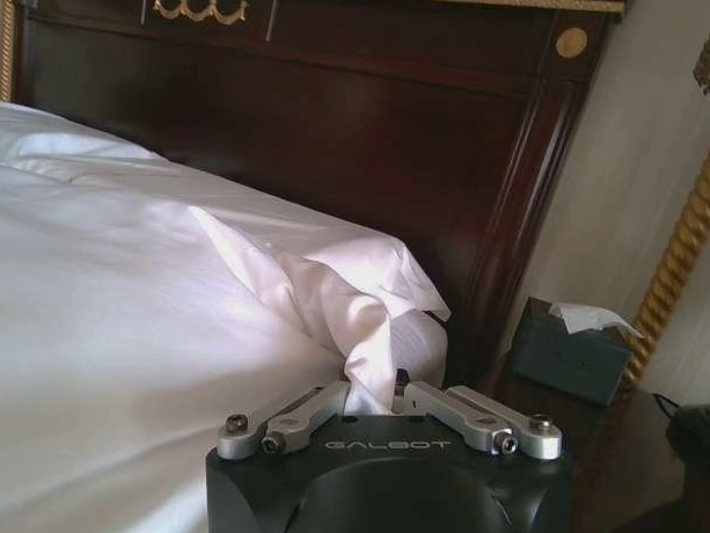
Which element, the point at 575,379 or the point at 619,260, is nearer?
the point at 575,379

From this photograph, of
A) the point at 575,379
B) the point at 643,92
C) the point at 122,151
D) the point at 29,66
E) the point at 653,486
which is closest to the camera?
the point at 653,486

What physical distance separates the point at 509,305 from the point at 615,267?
18.0 cm

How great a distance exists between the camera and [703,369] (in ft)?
2.234

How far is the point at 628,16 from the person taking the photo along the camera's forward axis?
69.9 cm

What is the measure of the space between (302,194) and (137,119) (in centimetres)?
64.0

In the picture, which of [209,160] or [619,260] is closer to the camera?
[619,260]

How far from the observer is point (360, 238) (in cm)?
69.6

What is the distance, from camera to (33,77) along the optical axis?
5.192 feet

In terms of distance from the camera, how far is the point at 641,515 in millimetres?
383

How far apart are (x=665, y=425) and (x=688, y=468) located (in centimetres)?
8.6

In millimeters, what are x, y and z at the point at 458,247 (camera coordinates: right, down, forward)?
(189, -35, 835)

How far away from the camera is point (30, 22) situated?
154.1cm

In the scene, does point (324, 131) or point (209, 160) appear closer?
point (324, 131)

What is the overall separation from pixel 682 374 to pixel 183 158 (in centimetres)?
118.4

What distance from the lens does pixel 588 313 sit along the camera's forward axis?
0.533 metres

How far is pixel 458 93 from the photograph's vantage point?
80.7cm

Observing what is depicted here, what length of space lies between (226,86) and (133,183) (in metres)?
0.485

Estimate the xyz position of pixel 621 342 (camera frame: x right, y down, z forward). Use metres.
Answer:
(0.304, 0.087, 0.516)

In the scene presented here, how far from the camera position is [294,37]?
981 mm

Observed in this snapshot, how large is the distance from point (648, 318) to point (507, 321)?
0.705 ft

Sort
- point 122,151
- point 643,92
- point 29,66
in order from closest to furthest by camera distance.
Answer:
point 643,92
point 122,151
point 29,66

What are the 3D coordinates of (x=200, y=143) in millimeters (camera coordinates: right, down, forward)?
(-397, -319, 1169)
